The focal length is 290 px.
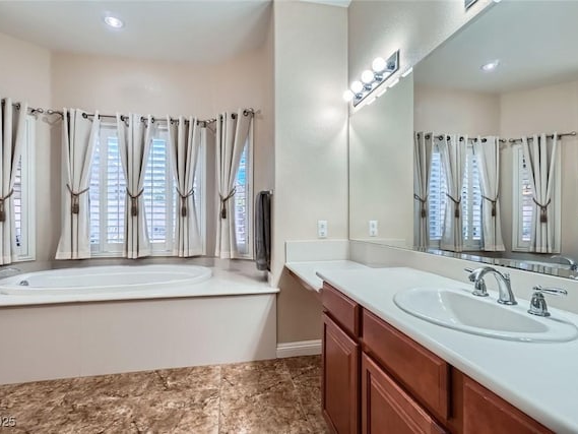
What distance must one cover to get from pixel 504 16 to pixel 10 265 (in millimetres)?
3836

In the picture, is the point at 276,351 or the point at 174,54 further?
the point at 174,54

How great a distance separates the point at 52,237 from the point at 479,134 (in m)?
3.57

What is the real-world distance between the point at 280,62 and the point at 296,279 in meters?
1.68

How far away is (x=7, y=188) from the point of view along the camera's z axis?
96.6 inches

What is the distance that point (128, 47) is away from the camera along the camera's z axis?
9.08 feet

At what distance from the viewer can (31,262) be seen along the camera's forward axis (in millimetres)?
2692

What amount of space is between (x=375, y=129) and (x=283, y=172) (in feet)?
2.38

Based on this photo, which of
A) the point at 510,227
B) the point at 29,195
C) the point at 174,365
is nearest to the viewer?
the point at 510,227

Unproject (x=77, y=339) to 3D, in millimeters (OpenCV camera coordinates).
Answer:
(-1450, 843, 1949)

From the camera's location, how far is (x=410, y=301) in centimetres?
104

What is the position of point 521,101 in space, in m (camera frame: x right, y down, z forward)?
(0.86, -0.43, 1.09)

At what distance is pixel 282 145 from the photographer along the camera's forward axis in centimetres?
223

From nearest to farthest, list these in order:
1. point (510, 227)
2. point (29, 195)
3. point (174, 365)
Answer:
1. point (510, 227)
2. point (174, 365)
3. point (29, 195)

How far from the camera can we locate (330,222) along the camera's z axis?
2331mm

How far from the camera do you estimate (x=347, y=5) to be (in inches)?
91.6

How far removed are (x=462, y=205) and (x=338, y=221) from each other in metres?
1.10

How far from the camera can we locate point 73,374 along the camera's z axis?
1.94 meters

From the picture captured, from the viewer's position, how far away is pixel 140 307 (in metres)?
2.03

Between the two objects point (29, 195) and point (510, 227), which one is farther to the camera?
point (29, 195)

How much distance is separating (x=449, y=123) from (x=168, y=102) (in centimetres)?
277

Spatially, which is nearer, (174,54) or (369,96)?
(369,96)

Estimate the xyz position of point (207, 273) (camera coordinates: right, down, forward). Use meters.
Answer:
(-0.72, 0.50, 2.53)
